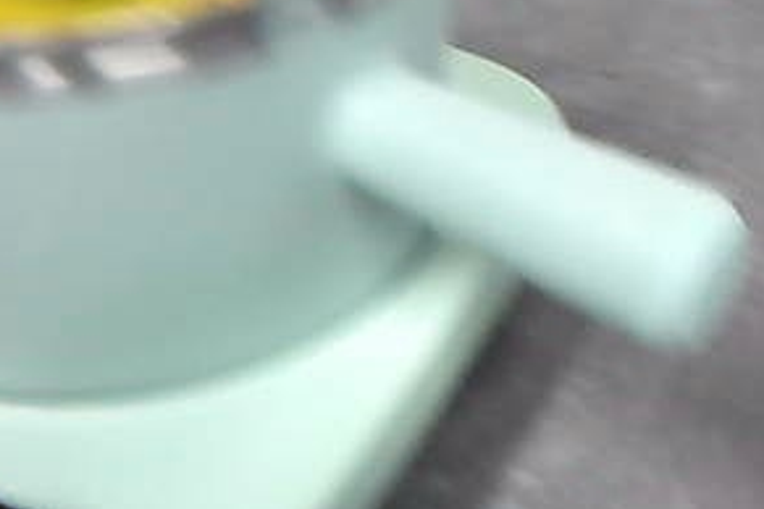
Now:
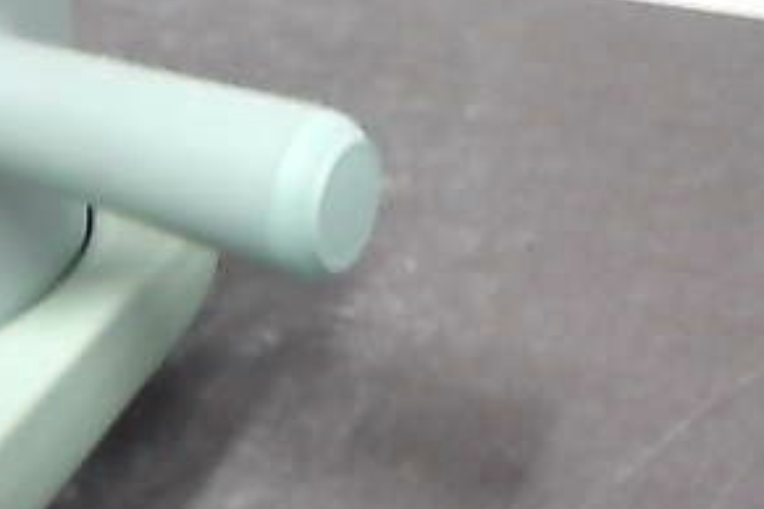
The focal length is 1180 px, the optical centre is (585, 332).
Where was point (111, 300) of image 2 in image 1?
[457, 282]
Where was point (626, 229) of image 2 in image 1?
out of view
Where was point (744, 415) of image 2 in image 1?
out of view
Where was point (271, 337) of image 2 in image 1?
hidden
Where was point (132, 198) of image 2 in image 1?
[507, 250]
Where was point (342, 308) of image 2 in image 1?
hidden
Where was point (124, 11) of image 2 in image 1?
out of view
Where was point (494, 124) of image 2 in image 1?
out of view
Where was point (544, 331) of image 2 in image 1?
out of view
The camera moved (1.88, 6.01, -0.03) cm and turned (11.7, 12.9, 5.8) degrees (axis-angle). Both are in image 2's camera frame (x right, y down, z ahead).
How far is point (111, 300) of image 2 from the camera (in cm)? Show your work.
Match in image 1: (457, 282)
Lens distortion: small
With the camera's turn undone = (457, 282) rotated by (-11.7, -12.9, -5.8) degrees = (180, 557)
Disparity in y = 557 - 300 = 257 px
Pixels from centre = 557 - 332 = 225 px
Depth = (focal length · move down - pixels from centre · move ahead) / disparity = (1180 · 6.01 - 225 · (-0.03)) / 257 = (7091.8 - (-6.75)) / 257 = 7098.55 / 257 = 27.6 cm
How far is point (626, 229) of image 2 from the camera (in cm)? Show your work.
Match in image 1: out of view, so can't triangulate
Depth ≈ 45.8 cm
